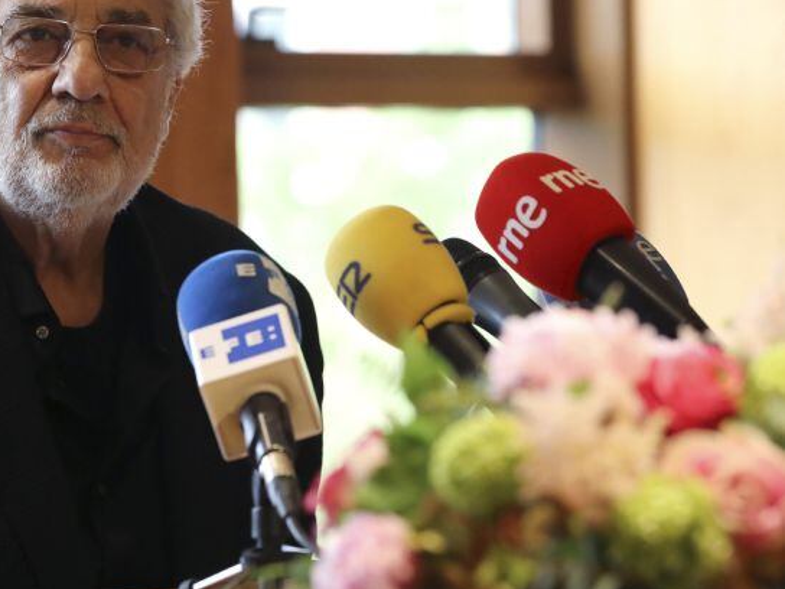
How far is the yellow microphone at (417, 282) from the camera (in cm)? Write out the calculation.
Opposite edges: (337, 232), (480, 375)
True span across the line of sight ≈ 12.4 cm
Span in the image = sqrt((480 - 337)^2 + (375 - 232)^2) = 202 px
Focal length ≈ 3830 px
Distance = focal length * true span / span in the image = 3830 * 12.4 / 202 = 235.1 cm
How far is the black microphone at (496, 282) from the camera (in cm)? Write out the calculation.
Opposite edges: (444, 239), (516, 317)
True span across the line of sight ≈ 6.6 cm
Span in the image = sqrt((516 - 444)^2 + (317 - 239)^2) = 106 px
Distance = focal length * true span / span in the image = 3830 * 6.6 / 106 = 238.5 cm
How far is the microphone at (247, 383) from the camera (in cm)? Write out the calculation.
Opposite edges: (240, 249), (308, 551)
True span across the line of sight ≈ 18.4 cm
Span in the image = sqrt((308 - 240)^2 + (551 - 249)^2) = 310 px
Distance = focal length * true span / span in the image = 3830 * 18.4 / 310 = 227.3 cm
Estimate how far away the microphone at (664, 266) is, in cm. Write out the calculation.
Opposite edges: (635, 234), (688, 297)
True span across the line of sight ≈ 5.1 cm
Span in the image = sqrt((688 - 635)^2 + (297 - 234)^2) = 82 px
Distance = focal length * true span / span in the image = 3830 * 5.1 / 82 = 238.2 cm
